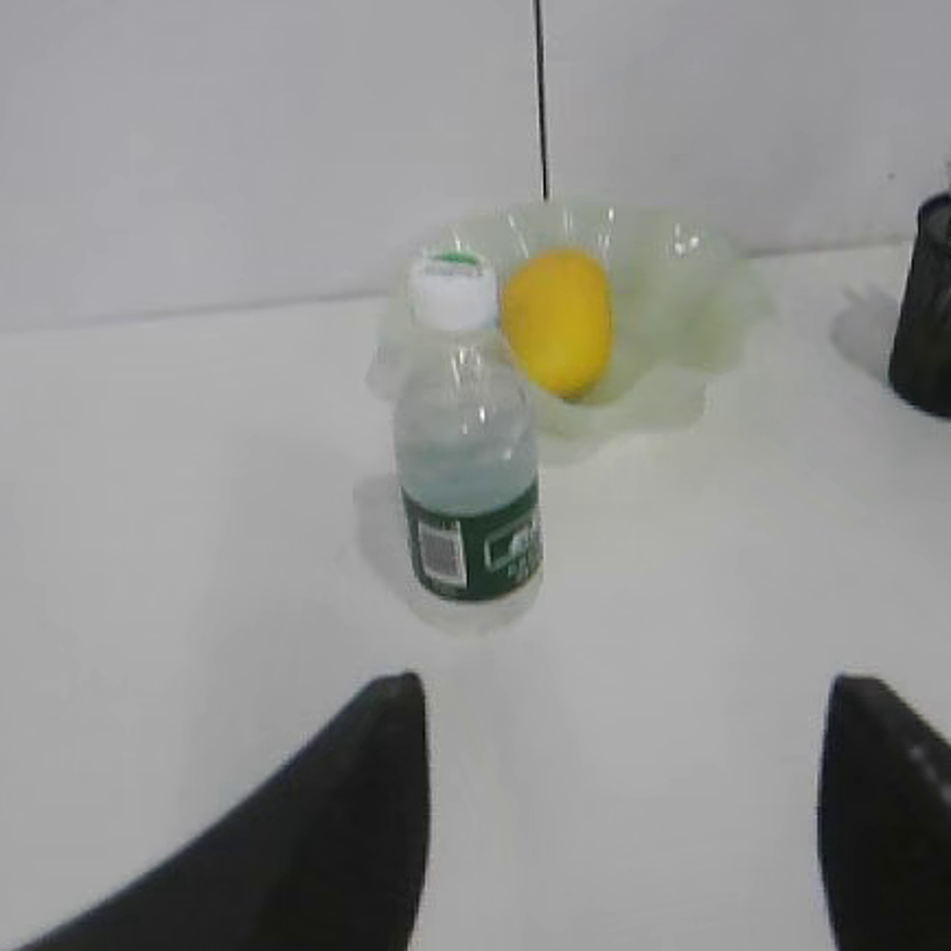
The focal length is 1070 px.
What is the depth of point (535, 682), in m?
0.469
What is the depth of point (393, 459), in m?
0.585
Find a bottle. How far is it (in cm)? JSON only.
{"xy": [463, 432], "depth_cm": 42.4}
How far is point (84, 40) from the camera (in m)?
0.576
